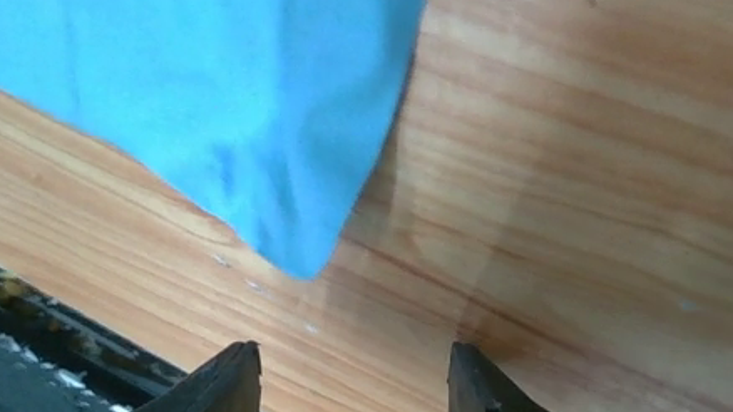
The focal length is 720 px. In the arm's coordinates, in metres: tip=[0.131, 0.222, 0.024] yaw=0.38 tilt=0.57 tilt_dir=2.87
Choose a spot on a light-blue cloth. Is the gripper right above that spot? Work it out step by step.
Light-blue cloth: pixel (183, 2)
Spot straight below the gripper: (381, 328)
Error right in the picture ≈ -0.041 m
Error up in the picture ≈ 0.067 m
Picture right, in the arm's axes = (cos(yaw), sin(yaw)) = (cos(0.38), sin(0.38)) = (0.929, 0.371)
Picture up, in the arm's axes = (-sin(yaw), cos(yaw)) = (-0.371, 0.929)
Move = error right × picture right + error up × picture up = -0.041 × (0.929, 0.371) + 0.067 × (-0.371, 0.929) = (-0.063, 0.047) m
Target = tip + move = (0.131, 0.222) + (-0.063, 0.047) = (0.068, 0.269) m
Distance to move = √((-0.063)² + 0.047²) = 0.079 m
Lined up (within 0.02 m)? 0.079 ≥ 0.02, so no
